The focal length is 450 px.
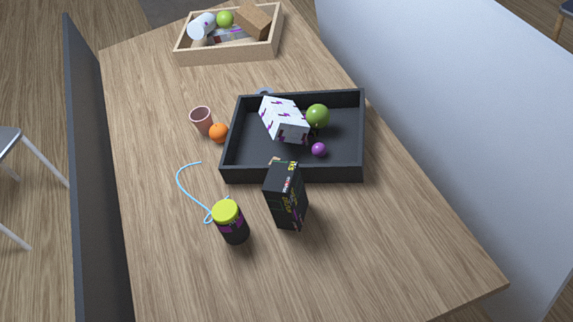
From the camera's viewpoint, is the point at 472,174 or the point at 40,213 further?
the point at 40,213

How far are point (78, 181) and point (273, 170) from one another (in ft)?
1.72

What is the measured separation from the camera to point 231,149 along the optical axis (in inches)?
52.94

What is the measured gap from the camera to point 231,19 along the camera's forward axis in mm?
1722

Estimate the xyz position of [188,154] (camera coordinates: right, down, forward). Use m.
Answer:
(-0.312, -0.019, 1.426)

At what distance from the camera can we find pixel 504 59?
96.5cm

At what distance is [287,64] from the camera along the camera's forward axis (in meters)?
1.62

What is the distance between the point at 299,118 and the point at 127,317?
2.288 feet

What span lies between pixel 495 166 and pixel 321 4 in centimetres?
120.3

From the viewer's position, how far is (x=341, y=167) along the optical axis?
1.18 meters

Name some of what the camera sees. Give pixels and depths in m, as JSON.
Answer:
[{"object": "bottle", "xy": [201, 25], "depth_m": 1.658}, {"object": "box", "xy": [252, 20], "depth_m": 1.657}, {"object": "cup", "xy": [199, 115], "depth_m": 1.458}]

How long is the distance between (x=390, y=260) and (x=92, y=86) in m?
1.28

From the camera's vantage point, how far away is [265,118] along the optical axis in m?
1.33

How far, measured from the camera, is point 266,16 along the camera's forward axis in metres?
1.68

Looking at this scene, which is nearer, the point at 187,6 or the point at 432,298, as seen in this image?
the point at 432,298

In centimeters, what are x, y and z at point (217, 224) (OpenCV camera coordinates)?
(-17.1, 15.7, 111.0)

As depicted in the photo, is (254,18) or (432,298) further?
(254,18)

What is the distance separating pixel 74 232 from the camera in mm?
1060
